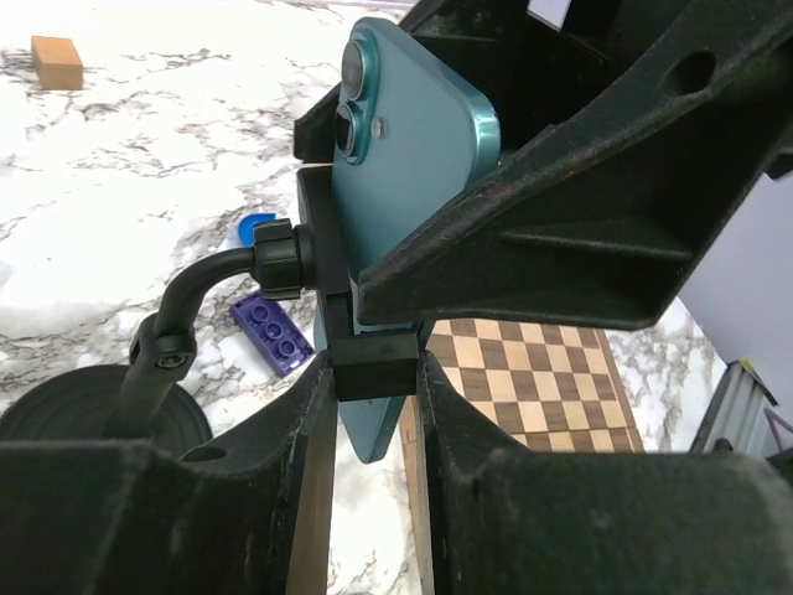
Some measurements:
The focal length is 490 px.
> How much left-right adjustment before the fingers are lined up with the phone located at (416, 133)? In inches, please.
right by 0.4
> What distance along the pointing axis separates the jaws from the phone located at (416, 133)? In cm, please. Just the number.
2.5
